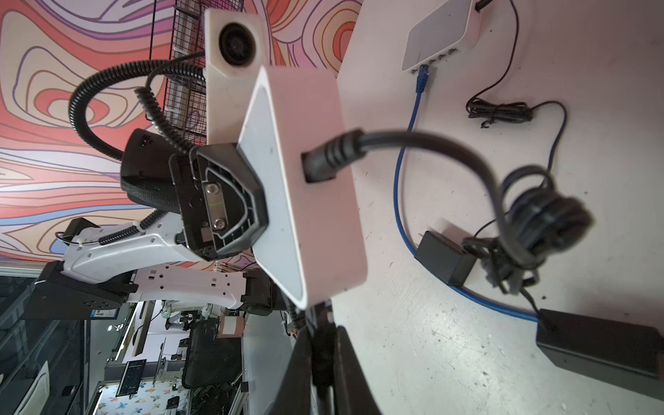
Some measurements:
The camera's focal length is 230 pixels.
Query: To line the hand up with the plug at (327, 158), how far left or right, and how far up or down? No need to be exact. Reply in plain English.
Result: 0.00 meters to the right and 0.07 meters up to line up with the plug at (327, 158).
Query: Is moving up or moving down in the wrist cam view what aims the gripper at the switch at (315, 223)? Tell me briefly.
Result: Up from the camera's view.
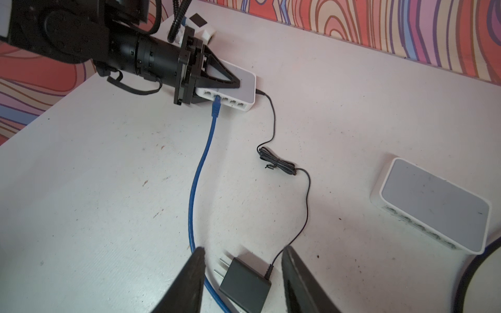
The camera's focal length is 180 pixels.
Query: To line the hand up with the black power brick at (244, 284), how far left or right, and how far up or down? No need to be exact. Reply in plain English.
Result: 0.01 meters to the right and 0.12 meters down to line up with the black power brick at (244, 284).
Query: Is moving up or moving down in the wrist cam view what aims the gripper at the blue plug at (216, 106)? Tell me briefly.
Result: Up from the camera's view.
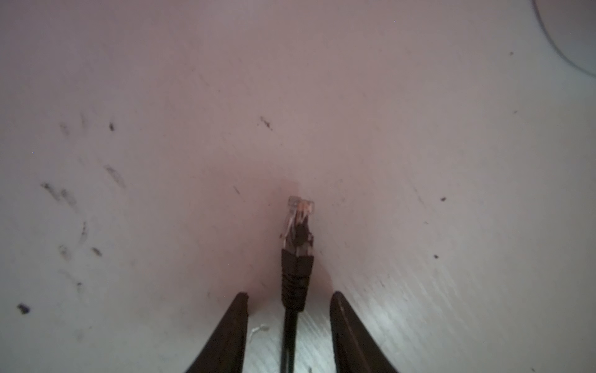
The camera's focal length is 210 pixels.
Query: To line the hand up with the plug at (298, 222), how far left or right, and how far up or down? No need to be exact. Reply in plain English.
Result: 0.01 meters to the right and 0.03 meters up to line up with the plug at (298, 222).
